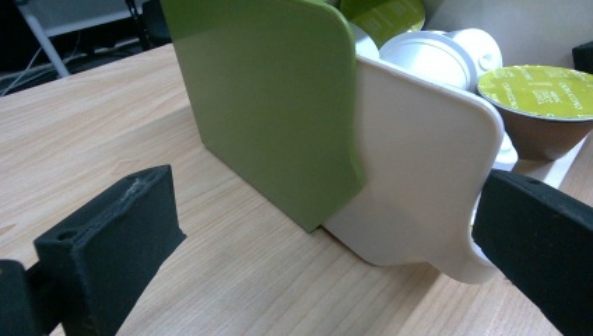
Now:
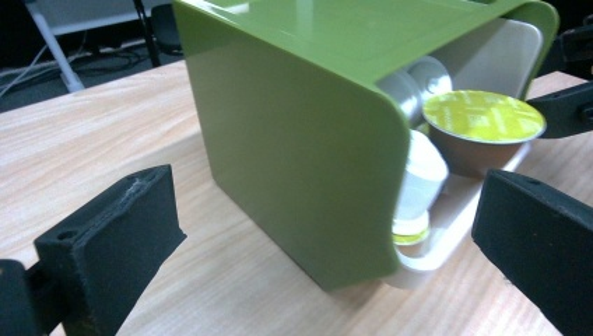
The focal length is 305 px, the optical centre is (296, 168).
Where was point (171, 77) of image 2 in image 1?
[161, 59]
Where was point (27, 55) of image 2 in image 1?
[22, 58]
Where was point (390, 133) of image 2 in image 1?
[338, 43]
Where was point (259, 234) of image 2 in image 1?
[247, 188]
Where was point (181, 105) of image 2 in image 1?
[171, 82]
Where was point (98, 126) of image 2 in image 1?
[92, 105]
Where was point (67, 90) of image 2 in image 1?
hidden
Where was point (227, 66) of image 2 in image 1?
[202, 17]
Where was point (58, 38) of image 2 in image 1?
[52, 40]
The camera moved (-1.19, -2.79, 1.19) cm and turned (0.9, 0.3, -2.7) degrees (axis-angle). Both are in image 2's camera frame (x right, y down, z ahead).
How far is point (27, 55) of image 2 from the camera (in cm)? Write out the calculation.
In image 1: (22, 58)
Lens distortion: small
With the camera's turn undone = (22, 58) rotated by (-0.9, -0.3, 2.7) degrees = (26, 50)
Shift in y = 50 - 55 = -5 px, too small to triangulate
Estimated depth: about 146.5 cm
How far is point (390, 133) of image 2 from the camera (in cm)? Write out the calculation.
In image 1: (338, 43)
Lens distortion: small
With the camera's turn undone = (338, 43) rotated by (-0.9, -0.3, 2.7) degrees = (342, 51)
Shift in y = 51 - 133 = -82 px
Pixels from centre = 51 - 168 = -117 px
Depth = (focal length * move down - pixels from centre * move ahead) / shift = (305 * (-2.79) - (-117) * 1.19) / (-82) = (-850.95 - (-139.23)) / (-82) = -711.72 / (-82) = 8.7 cm
